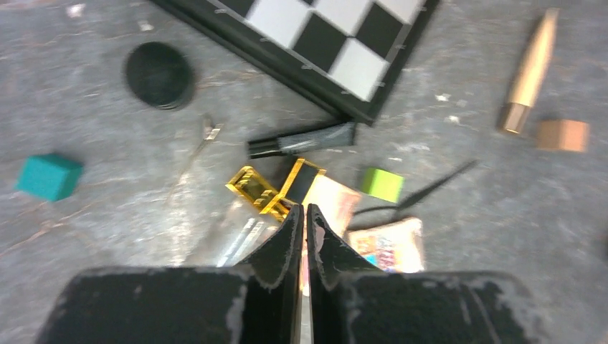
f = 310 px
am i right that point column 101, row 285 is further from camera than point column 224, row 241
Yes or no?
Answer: No
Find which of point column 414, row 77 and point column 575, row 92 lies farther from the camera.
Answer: Point column 575, row 92
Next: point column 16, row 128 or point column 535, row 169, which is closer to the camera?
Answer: Point column 16, row 128
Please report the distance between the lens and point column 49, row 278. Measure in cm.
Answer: 24.0 cm
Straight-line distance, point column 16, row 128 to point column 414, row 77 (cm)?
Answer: 32.7 cm
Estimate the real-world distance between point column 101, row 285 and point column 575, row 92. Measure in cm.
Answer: 45.1 cm
